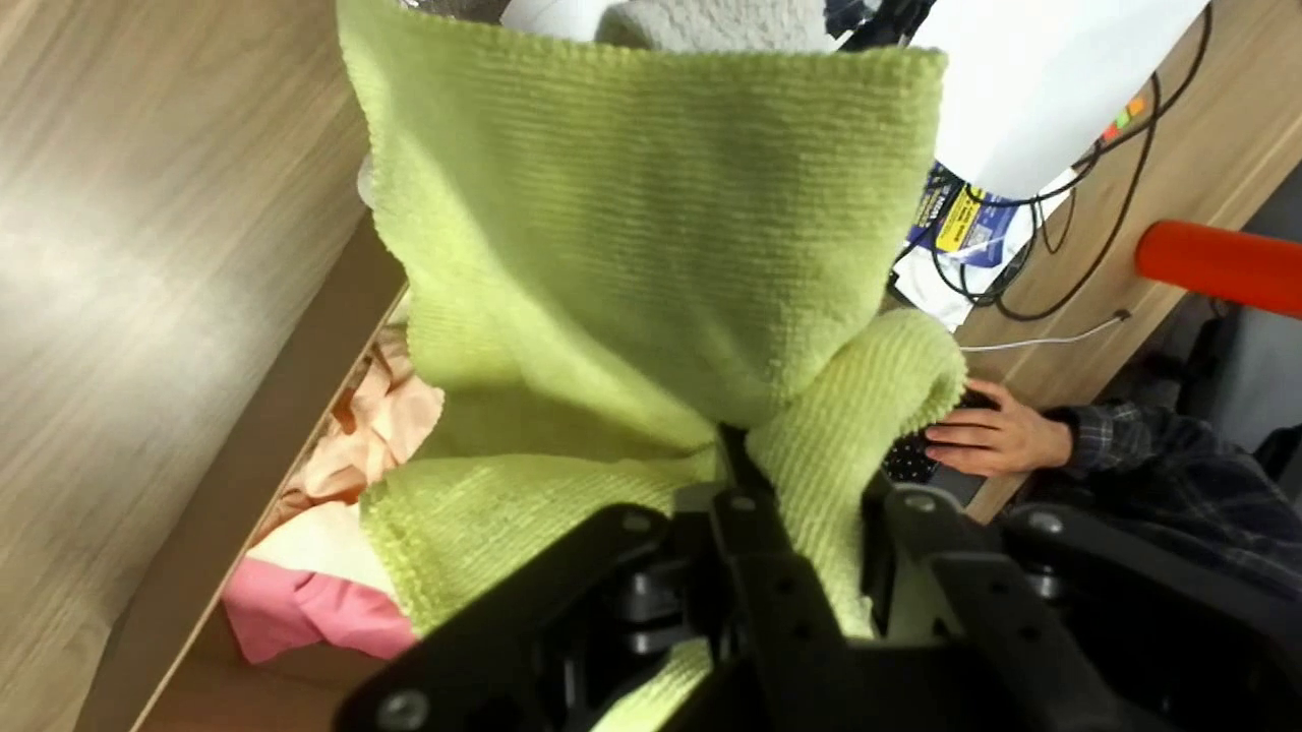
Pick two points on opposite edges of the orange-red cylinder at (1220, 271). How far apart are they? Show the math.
Physical size ~ 7.8 cm
Edges: (1214, 298), (1231, 231)
Apparent size = sqrt((1231 - 1214)**2 + (298 - 231)**2) = 69 px
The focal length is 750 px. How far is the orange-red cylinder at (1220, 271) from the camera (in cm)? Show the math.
Depth = focal length * physical size / apparent size = 750 * 7.8 / 69 = 84.8 cm
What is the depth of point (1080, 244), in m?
0.915
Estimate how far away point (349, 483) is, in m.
0.596
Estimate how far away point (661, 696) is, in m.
0.130
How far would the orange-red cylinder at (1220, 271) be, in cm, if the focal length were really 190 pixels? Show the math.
Depth = focal length * physical size / apparent size = 190 * 7.8 / 69 = 21.5 cm
